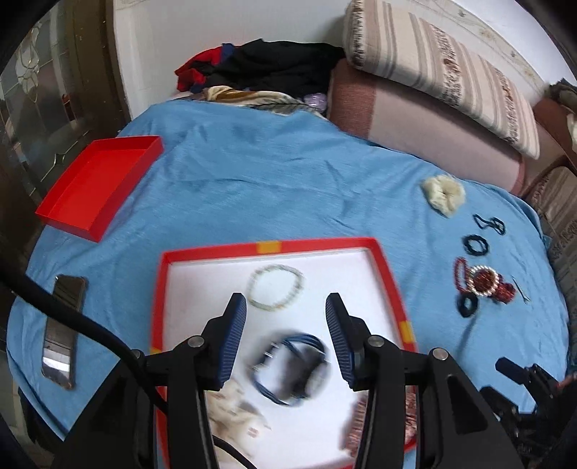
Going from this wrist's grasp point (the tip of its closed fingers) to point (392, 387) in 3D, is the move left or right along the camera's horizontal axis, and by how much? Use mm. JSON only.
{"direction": "right", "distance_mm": 32}

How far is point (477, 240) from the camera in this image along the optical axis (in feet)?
1.064

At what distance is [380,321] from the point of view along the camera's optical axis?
230 mm

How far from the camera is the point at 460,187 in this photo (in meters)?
0.365

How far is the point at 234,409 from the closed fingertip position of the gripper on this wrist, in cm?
11.8

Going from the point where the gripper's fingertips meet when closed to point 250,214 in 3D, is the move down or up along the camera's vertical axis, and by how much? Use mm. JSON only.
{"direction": "up", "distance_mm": 74}

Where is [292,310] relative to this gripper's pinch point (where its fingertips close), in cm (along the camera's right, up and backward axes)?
(0.6, -3.8, -9.8)

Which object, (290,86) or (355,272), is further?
(290,86)

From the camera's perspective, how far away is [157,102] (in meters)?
0.727

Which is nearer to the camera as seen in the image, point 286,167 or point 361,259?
point 361,259

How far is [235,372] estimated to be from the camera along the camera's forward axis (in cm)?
18.4

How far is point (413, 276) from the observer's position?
10.72 inches

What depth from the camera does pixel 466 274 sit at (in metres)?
0.288

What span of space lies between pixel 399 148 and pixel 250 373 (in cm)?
59.6

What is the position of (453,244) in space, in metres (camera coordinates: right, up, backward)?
(0.304, -0.004, -0.323)

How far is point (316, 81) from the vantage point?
1.600 ft

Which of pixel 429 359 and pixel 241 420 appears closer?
pixel 429 359

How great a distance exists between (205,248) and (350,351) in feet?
0.665

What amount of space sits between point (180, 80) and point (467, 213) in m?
0.963

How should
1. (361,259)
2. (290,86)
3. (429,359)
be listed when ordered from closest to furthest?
(429,359), (361,259), (290,86)

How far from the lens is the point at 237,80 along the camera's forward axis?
0.486 metres

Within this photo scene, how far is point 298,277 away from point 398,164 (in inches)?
14.71

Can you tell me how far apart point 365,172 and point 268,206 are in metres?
0.213

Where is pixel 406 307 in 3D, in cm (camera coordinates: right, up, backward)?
(15.3, -8.4, -24.6)

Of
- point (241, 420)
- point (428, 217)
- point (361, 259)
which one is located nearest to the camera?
point (241, 420)

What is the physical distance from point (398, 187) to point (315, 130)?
0.219m

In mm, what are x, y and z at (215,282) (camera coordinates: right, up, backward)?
(-81, -45, -237)
